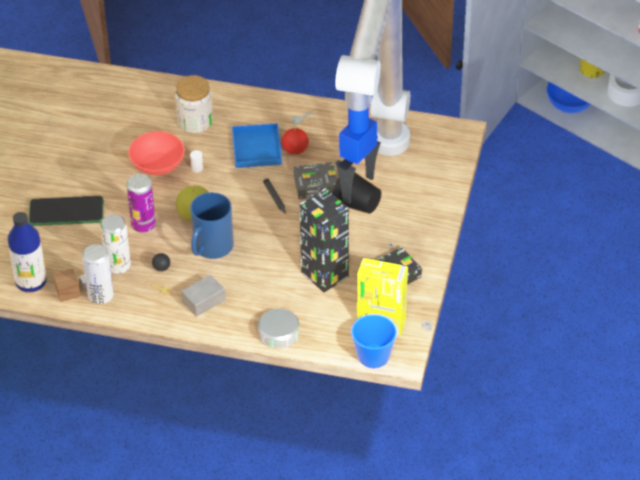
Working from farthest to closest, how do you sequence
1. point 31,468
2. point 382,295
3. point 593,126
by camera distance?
point 593,126 → point 31,468 → point 382,295

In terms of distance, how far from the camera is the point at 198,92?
14.834 feet

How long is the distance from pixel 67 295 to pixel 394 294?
691mm

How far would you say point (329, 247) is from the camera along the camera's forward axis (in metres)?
4.179

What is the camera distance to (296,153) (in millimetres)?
4522

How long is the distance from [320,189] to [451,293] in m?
0.893

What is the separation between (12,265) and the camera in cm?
424.2

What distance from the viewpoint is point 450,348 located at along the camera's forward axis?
5105 millimetres

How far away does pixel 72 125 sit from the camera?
15.139ft

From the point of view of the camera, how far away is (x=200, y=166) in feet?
14.770

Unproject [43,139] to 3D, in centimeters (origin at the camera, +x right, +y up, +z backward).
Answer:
(-61.9, 22.5, -458.5)

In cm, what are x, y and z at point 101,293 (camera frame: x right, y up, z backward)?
(-45.1, -11.0, -422.5)

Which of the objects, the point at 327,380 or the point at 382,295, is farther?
the point at 327,380

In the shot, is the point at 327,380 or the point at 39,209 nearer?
the point at 39,209

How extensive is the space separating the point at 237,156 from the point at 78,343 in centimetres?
84.9

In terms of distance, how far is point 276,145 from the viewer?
14.963 feet

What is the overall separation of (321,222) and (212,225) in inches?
10.58
